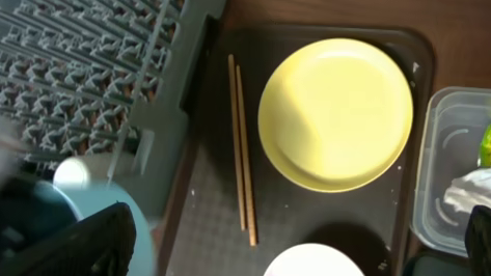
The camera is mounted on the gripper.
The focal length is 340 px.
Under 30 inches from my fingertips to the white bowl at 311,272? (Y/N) Y.
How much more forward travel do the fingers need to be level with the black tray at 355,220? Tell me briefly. About 8.7 inches along the axis.
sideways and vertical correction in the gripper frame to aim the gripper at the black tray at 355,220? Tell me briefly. Go 2.6 inches right and 7.8 inches down.
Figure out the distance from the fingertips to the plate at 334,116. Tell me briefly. Close to 12.8 inches.
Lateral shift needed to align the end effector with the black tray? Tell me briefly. 2.6 inches right.
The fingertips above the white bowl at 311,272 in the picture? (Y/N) Y.
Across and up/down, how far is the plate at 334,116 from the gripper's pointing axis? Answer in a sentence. It's 1.8 inches right and 4.2 inches down in the gripper's frame.
